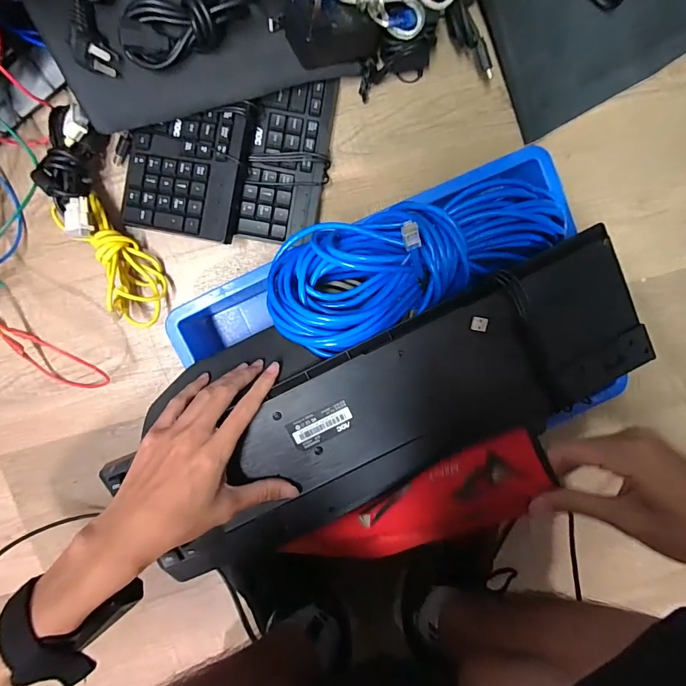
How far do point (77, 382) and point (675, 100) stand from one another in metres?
0.813

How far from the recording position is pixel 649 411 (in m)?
0.536

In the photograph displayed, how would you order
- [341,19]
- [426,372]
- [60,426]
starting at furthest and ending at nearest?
[60,426], [341,19], [426,372]

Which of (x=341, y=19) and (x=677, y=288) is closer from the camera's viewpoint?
(x=341, y=19)

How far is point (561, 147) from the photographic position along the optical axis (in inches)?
18.85

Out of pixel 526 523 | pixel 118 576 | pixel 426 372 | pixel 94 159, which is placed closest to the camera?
pixel 118 576

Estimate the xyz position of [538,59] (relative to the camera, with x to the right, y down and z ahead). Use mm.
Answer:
(226, -327, 449)

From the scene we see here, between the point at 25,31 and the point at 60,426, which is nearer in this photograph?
the point at 25,31

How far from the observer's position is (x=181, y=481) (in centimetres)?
29.7

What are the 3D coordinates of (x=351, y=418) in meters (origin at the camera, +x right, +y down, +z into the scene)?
(0.007, 0.069, 0.352)

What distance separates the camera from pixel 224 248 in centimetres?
47.8

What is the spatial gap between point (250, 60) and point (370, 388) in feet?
1.150

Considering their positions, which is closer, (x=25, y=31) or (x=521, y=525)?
(x=25, y=31)

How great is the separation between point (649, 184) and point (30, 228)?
0.761 metres

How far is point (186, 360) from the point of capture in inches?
16.13

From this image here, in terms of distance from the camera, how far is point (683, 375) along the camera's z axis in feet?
1.745

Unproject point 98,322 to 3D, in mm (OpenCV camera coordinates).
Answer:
(-296, -25, 471)

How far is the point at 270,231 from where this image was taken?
1.464 feet

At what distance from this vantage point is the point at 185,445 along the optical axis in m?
0.312

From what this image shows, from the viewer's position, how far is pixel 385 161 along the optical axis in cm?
46.9

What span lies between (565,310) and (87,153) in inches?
20.28

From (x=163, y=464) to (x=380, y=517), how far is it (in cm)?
18.3

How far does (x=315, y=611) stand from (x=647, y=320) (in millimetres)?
551
